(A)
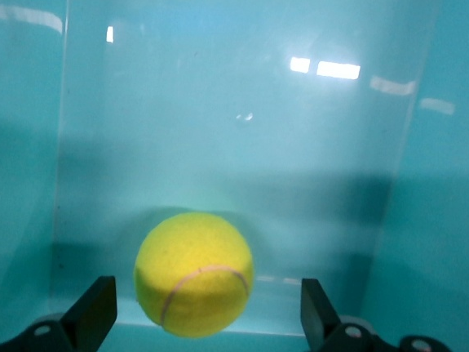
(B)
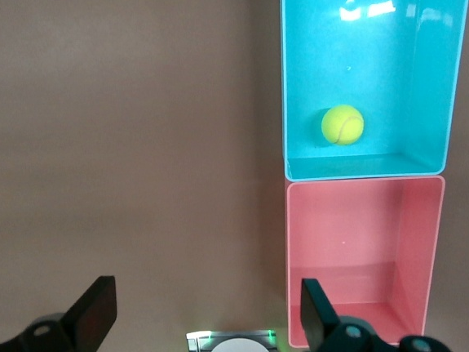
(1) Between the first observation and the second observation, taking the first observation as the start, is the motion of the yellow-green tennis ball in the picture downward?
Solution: No.
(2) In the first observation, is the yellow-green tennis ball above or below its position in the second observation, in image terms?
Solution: Below.
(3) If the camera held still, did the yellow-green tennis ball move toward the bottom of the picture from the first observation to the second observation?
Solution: No.
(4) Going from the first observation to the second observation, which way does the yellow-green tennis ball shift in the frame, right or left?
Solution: Right.
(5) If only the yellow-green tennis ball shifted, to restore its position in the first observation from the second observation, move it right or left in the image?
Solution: Left.
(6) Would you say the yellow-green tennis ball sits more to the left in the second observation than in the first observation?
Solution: No.
